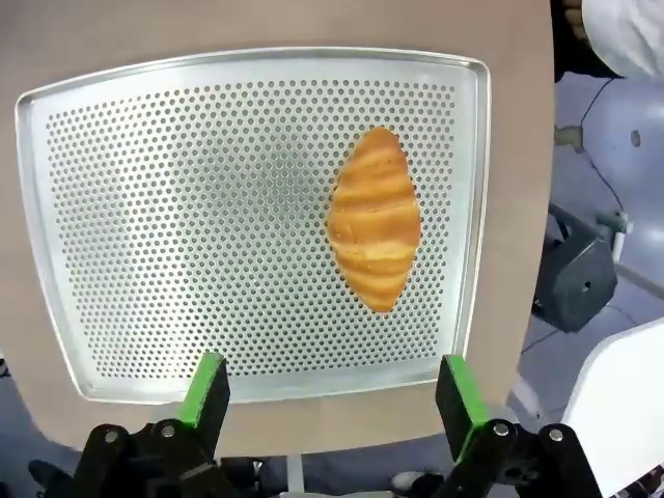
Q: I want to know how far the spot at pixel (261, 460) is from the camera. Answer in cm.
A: about 155.1 cm
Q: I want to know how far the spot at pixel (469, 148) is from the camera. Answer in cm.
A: about 29.9 cm
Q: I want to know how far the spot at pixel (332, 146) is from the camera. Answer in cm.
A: about 28.9 cm
